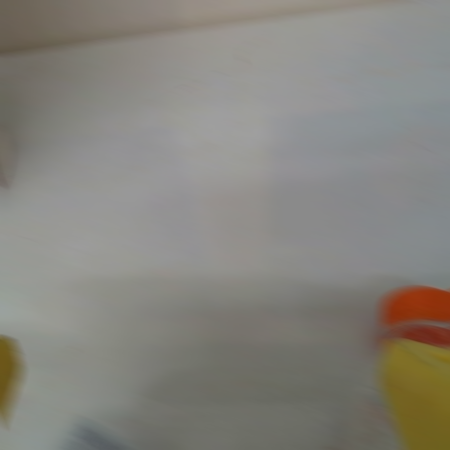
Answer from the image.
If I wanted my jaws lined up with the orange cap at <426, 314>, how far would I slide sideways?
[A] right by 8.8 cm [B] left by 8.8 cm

A

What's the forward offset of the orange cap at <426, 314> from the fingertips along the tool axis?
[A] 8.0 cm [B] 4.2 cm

B

